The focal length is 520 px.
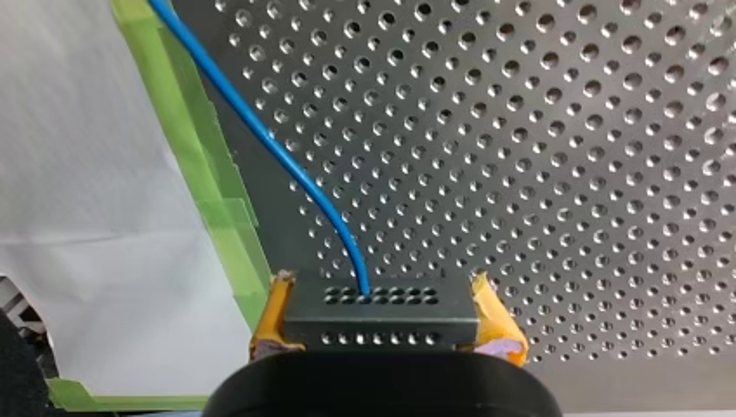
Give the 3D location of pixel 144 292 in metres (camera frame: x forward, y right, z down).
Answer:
(0.461, -0.198, 0.061)

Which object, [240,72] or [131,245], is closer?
[240,72]

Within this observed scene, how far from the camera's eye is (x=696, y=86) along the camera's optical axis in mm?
277

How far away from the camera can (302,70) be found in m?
0.310

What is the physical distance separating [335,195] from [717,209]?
0.769 ft

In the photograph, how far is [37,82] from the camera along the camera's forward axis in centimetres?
36.0

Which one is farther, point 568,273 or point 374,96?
point 568,273

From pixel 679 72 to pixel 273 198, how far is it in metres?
0.256

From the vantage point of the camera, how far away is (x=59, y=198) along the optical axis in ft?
1.400

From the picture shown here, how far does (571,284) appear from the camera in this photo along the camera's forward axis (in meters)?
0.366

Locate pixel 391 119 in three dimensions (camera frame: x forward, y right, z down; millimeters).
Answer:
(316, 13, -63)

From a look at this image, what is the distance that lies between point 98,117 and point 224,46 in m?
0.120

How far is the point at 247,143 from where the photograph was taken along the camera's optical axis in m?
0.346

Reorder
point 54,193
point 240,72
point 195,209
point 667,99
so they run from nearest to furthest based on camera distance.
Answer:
point 667,99 → point 240,72 → point 195,209 → point 54,193

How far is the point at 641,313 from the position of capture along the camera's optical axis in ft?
1.197

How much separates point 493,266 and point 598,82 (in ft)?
0.455

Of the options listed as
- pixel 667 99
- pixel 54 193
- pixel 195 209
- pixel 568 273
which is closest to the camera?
pixel 667 99

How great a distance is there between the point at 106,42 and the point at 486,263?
0.286 metres

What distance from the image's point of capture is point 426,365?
0.085m

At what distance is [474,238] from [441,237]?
0.022m

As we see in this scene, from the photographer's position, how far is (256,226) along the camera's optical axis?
385 millimetres

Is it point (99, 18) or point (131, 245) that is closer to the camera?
point (99, 18)

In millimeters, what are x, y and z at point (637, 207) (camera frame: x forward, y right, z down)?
(323, 164, -10)
